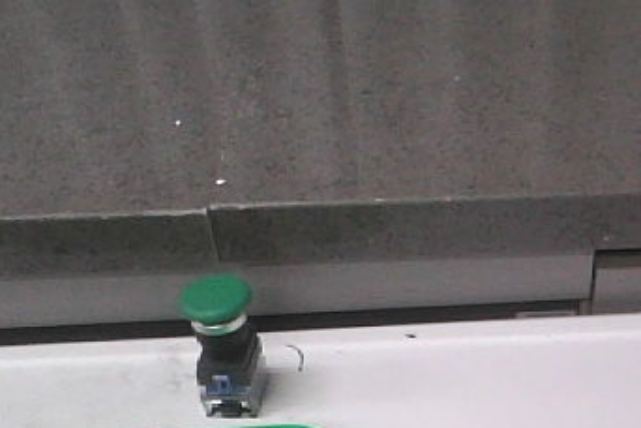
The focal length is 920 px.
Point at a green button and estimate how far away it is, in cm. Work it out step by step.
Position in the image: (218, 299)
Opposite edges: (180, 306), (250, 292)
Apparent span = √((250 - 180)² + (306 - 292)²) = 71 px
Physical span ≈ 3.7 cm
Depth = focal length × physical span / apparent span = 920 × 3.7 / 71 = 47.9 cm
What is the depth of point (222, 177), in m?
0.55
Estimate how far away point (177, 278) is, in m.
0.56
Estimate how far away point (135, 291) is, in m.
0.57
